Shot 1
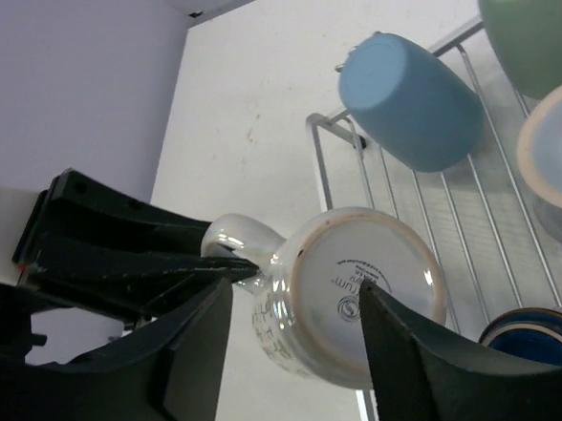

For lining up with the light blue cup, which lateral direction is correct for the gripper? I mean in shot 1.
right

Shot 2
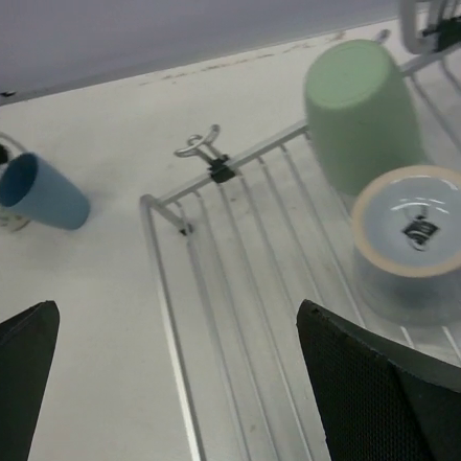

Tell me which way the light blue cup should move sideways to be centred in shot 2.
right

